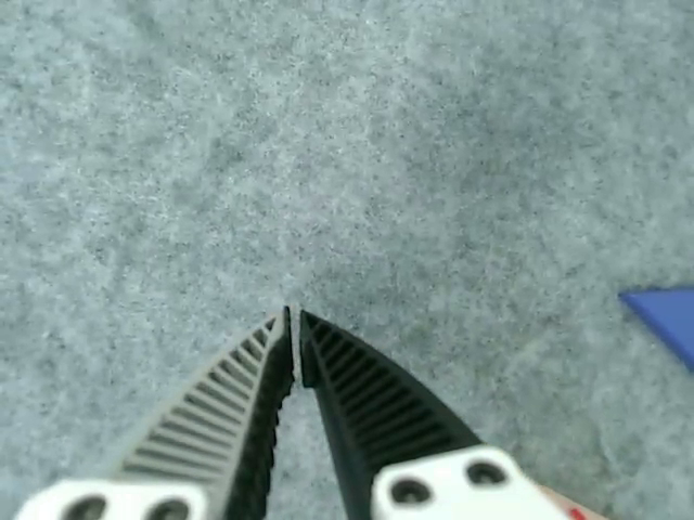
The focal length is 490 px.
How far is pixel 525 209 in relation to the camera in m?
0.181

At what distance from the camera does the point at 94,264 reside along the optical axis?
16.3 cm

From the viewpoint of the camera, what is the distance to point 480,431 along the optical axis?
172 mm

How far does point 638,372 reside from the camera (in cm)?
18.1

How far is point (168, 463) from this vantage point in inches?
3.14

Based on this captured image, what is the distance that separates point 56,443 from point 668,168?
23.7 centimetres

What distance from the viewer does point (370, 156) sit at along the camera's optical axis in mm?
176

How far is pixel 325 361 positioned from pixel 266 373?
1.5 cm

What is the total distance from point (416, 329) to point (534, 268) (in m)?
0.049

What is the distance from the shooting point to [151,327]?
6.39 inches

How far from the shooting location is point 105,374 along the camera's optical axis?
160 millimetres

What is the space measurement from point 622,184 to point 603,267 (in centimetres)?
3.2

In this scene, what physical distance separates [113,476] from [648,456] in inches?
7.22

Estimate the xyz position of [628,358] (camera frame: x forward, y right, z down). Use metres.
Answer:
(0.181, 0.104, 0.034)

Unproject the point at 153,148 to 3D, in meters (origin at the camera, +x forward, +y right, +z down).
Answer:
(0.167, -0.065, -0.040)

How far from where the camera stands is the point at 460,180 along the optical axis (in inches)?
7.05

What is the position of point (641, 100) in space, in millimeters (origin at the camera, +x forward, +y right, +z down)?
(187, 113, -63)

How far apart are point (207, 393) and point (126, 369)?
0.080m
